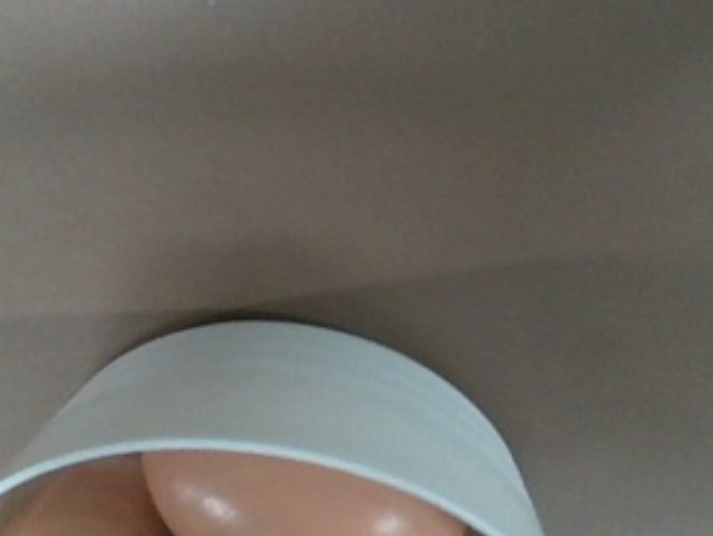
| which farther the surface at [448, 80] or the surface at [607, 514] | The surface at [607, 514] |
| measured depth of the surface at [16, 184] | 16.8 centimeters |
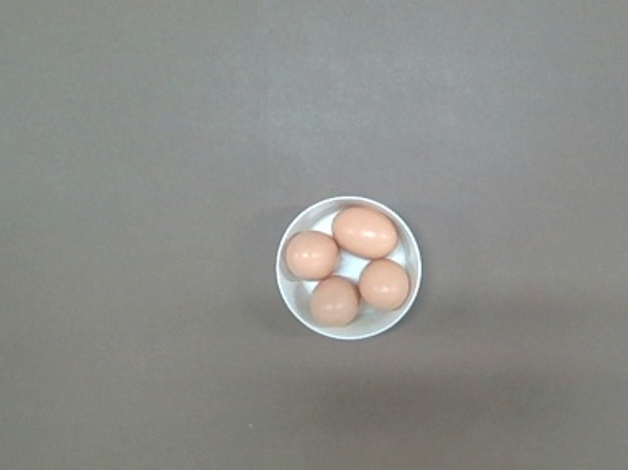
| measured depth of the surface at [353, 462] | 58.5 centimeters |
